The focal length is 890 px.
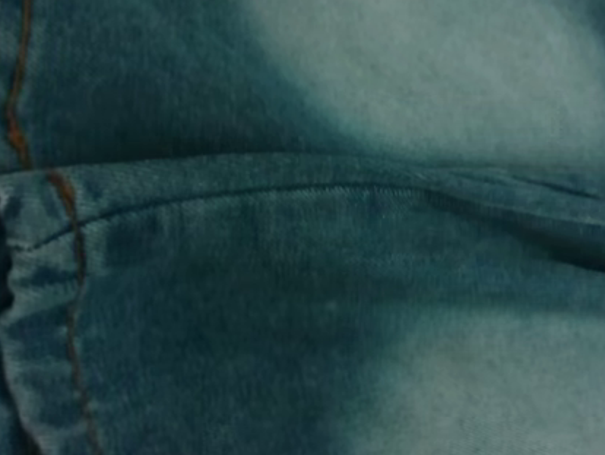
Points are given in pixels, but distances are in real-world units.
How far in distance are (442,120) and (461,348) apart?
2.93 inches

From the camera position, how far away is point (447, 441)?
0.817 ft

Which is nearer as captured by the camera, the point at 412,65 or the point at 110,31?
the point at 110,31

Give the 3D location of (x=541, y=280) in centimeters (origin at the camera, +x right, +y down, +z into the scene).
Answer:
(6.9, 1.5, 26.5)

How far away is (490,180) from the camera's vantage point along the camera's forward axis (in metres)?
0.25

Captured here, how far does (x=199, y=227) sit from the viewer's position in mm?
192

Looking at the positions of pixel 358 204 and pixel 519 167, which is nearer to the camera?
pixel 358 204

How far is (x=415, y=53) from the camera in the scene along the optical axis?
0.946 feet

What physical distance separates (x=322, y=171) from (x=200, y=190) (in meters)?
0.03

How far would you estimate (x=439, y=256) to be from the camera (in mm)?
242

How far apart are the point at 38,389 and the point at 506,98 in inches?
7.80

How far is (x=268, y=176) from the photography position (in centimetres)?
20.3

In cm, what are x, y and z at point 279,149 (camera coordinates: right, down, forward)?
(-0.6, -2.0, 22.7)

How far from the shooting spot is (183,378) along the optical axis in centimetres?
20.0

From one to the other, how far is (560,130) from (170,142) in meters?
0.17

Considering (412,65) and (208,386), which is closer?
(208,386)

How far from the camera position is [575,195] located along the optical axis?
0.842 ft

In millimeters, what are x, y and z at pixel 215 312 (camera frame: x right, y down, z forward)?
(-21, 20, 210)

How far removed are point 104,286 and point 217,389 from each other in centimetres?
4.0

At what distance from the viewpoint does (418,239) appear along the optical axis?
0.24 meters

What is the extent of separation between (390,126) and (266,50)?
4.9cm
